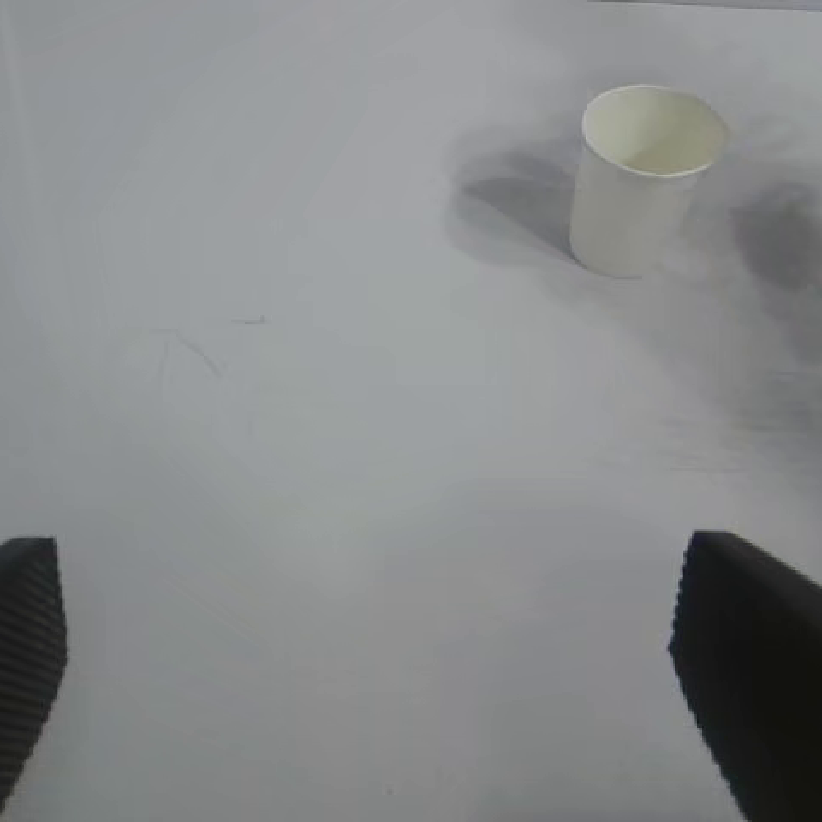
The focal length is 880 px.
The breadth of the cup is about 62 mm.
